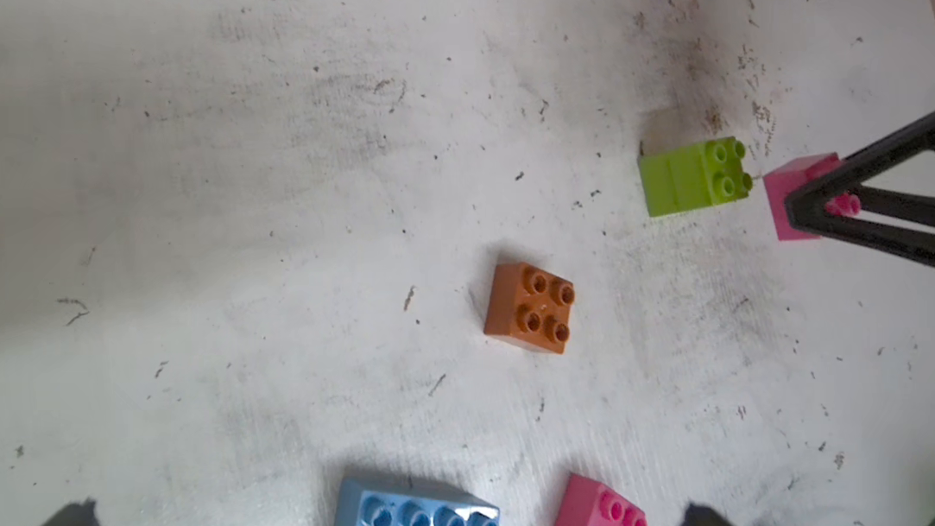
closer one (the pink lego brick @ column 602, row 524, the lime green brick @ column 688, row 179) ... The pink lego brick
the orange brick @ column 533, row 298 range from camera ... 10 inches
